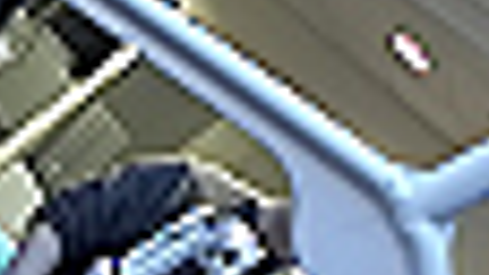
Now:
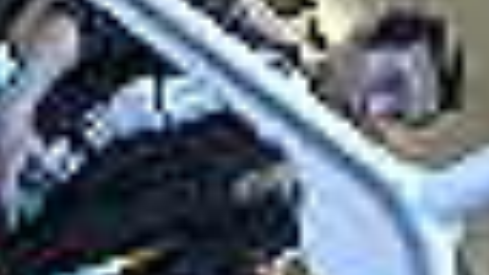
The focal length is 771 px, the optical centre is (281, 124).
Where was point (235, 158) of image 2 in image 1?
out of view
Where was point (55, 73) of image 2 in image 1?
[40, 274]
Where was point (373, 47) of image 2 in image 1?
hidden
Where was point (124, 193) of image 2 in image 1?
out of view
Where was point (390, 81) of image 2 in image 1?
hidden
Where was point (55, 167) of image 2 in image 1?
out of view
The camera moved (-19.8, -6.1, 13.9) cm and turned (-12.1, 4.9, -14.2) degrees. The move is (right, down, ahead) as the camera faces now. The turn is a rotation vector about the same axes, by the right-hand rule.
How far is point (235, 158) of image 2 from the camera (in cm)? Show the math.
In image 1: out of view, so can't triangulate
Estimated depth ≈ 103.8 cm
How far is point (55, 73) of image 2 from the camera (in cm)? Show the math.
In image 1: (40, 274)
Lens distortion: small
Without the rotation = (40, 274) rotated by (12.1, -4.9, 14.2) degrees = (-41, 40)
Disparity in x = -41 - 55 = -96 px
Pixels from centre = -41 - 281 = -322 px
Depth = (focal length * move right - pixels from centre * move ahead) / disparity = (771 * (-19.8) - (-322) * 13.9) / (-96) = (-15265.8 - (-4475.8)) / (-96) = -10790 / (-96) = 112.4 cm
